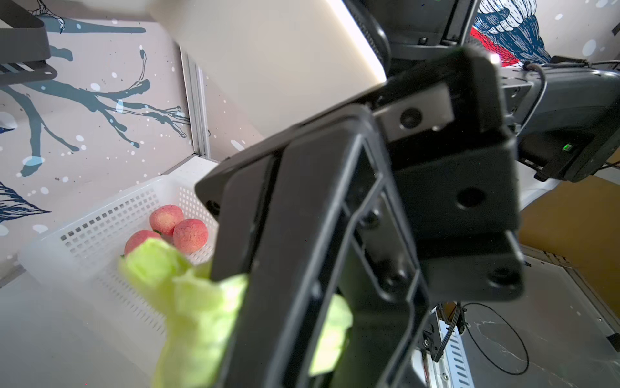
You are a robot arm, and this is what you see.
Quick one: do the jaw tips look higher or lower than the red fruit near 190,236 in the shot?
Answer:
lower
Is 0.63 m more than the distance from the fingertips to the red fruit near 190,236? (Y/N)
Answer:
Y
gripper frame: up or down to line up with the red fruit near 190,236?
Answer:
down
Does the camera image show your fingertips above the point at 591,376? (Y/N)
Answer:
Y
